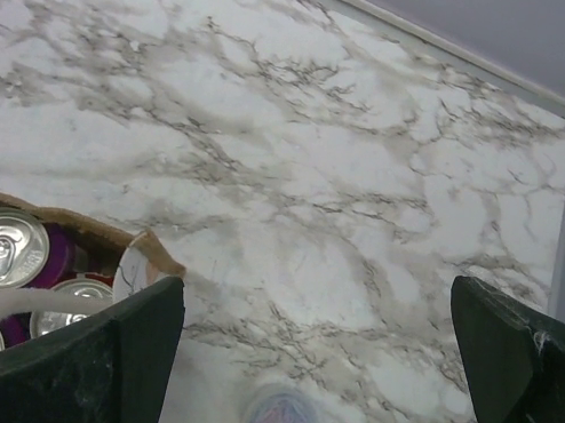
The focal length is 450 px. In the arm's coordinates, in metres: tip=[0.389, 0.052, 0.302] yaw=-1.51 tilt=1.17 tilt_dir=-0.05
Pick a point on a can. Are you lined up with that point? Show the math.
Can: pixel (45, 322)
Spot straight below the gripper: (251, 332)
Error right in the picture: about -0.135 m
Error up in the picture: about -0.002 m
Picture right, in the arm's axes = (cos(yaw), sin(yaw)) = (cos(-1.51), sin(-1.51)) = (0.061, -0.998)
Picture up, in the arm's axes = (-sin(yaw), cos(yaw)) = (0.998, 0.061)
Move = error right * picture right + error up * picture up = -0.135 * (0.061, -0.998) + (-0.002) * (0.998, 0.061) = (-0.010, 0.135) m
New position = tip + move = (0.389, 0.052) + (-0.010, 0.135) = (0.379, 0.187) m
Length of the move = sqrt((-0.010)^2 + 0.135^2) = 0.135 m
Lined up (within 0.02 m)? 0.135 >= 0.02, so no
